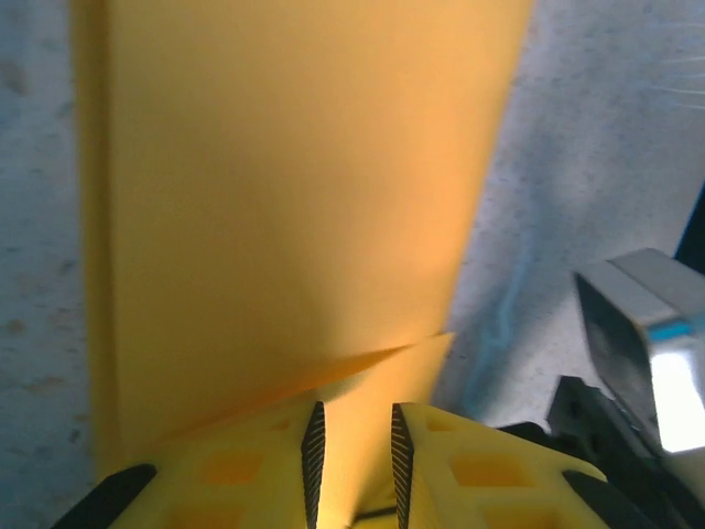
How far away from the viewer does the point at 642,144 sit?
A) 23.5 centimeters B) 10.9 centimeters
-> A
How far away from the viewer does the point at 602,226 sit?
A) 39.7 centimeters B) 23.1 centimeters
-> B
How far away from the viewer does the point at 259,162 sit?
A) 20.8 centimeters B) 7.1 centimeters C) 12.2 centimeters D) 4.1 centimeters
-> B
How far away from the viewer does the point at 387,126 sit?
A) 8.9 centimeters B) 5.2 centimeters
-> A
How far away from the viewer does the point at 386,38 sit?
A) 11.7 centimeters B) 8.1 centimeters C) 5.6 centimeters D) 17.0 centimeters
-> B
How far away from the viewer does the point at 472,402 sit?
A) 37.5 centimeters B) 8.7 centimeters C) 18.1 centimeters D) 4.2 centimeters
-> C
